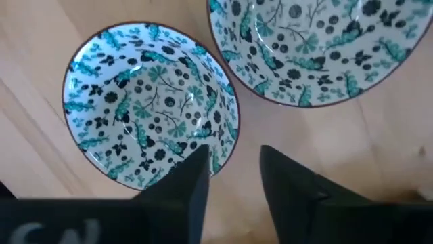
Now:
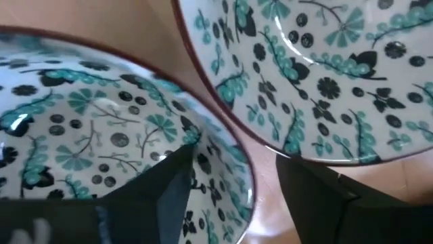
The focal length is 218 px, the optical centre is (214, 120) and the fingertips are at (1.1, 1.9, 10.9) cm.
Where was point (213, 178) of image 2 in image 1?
[220, 124]
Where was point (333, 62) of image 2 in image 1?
[299, 61]
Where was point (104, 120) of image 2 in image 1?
[163, 88]
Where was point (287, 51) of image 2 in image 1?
[271, 53]
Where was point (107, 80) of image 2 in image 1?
[171, 61]
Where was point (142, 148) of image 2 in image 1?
[181, 109]
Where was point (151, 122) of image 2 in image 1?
[190, 91]
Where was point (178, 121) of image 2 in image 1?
[205, 90]
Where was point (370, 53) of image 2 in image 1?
[321, 57]
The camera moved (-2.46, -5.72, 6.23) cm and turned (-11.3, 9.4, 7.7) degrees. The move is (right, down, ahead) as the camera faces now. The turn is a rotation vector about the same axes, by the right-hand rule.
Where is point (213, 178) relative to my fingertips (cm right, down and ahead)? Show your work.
In image 1: (220, 124)
Lens distortion: small
Without the rotation = (220, 124) rotated by (11.3, -9.4, -7.7) degrees = (181, 82)
Parallax in y = 82 - 178 = -96 px
Pixels from centre = 82 - 120 = -38 px
Depth = (focal length * move down - pixels from centre * move ahead) / parallax = (218 * (-5.72) - (-38) * 6.23) / (-96) = (-1246.96 - (-236.74)) / (-96) = -1010.22 / (-96) = 10.5 cm
Right of the camera = (x - centre x) * depth / focal length = (213 - 214) * 10.5 / 218 = 0.0 cm
Down from the camera = (y - centre y) * depth / focal length = (178 - 120) * 10.5 / 218 = 2.8 cm
From the fingertips = (right, down, depth) - fingertips = (0.0, 2.8, 10.5) - (1.1, 1.9, 10.9) = (-1.1, 0.9, -0.4) cm
Would closing now pinch that exact spot? yes
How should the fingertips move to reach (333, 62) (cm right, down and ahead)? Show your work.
In image 1: (299, 61)
Lens distortion: small
Without the rotation = (299, 61) rotated by (11.3, -9.4, -7.7) degrees = (253, 7)
Parallax in x = 253 - 333 = -80 px
Pixels from centre = 253 - 214 = 39 px
Depth = (focal length * move right - pixels from centre * move ahead) / parallax = (218 * (-2.46) - 39 * 6.23) / (-80) = (-536.28 - 242.97) / (-80) = -779.25 / (-80) = 9.7 cm
Right of the camera = (x - centre x) * depth / focal length = (333 - 214) * 9.7 / 218 = 5.3 cm
Down from the camera = (y - centre y) * depth / focal length = (62 - 120) * 9.7 / 218 = -2.6 cm
From the fingertips = (right, down, depth) - fingertips = (5.3, -2.6, 9.7) - (1.1, 1.9, 10.9) = (4.2, -4.5, -1.2) cm
Would closing now pinch that exact spot? no
